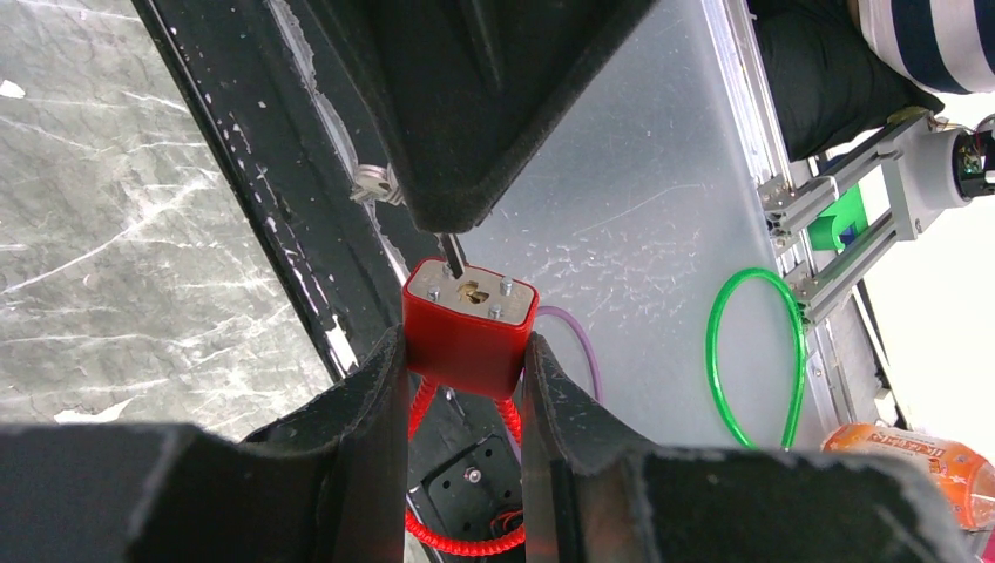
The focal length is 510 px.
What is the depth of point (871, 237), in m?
0.70
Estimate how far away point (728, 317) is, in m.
0.56
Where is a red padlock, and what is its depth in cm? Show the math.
Position in the image: (467, 313)
Edge pixels: (404, 312), (526, 343)
Size in pixels = √((526 − 404)² + (343 − 312)²) = 126 px
True size ≈ 3.2 cm
Depth = focal length × true size ÷ size in pixels = 510 × 3.2 ÷ 126 = 13.0 cm
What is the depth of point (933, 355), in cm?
230.2
